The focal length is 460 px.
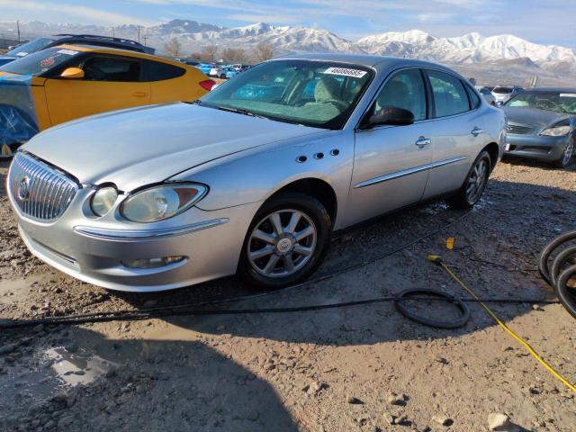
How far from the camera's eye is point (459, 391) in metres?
2.46

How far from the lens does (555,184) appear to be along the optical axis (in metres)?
7.33

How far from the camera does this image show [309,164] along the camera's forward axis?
9.96ft

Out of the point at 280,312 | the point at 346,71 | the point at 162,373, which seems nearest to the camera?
the point at 162,373

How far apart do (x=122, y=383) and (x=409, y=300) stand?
1.99 meters

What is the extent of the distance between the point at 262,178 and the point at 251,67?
79.8 inches

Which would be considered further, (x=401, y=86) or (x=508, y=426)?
(x=401, y=86)

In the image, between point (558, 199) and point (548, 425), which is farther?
point (558, 199)

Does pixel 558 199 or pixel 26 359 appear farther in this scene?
pixel 558 199

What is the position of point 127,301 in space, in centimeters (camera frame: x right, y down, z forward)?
(-104, 55, 299)

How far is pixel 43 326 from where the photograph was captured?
2.65 m

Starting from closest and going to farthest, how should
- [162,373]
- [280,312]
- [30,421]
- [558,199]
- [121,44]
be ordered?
[30,421] < [162,373] < [280,312] < [558,199] < [121,44]

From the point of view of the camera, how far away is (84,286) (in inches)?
121

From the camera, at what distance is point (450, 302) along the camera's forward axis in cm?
334

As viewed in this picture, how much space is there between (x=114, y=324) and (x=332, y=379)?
1.30 m

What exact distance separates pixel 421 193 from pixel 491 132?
1.54 m

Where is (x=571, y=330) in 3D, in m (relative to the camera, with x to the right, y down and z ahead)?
(1.95, 0.79, 3.18)

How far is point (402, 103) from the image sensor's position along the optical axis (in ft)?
13.1

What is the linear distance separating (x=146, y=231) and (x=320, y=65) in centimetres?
233

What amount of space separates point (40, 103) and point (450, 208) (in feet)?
17.2

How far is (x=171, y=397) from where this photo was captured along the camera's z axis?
7.23 ft

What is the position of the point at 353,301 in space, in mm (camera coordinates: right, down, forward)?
(453, 590, 3221)

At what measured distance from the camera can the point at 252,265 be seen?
298 centimetres
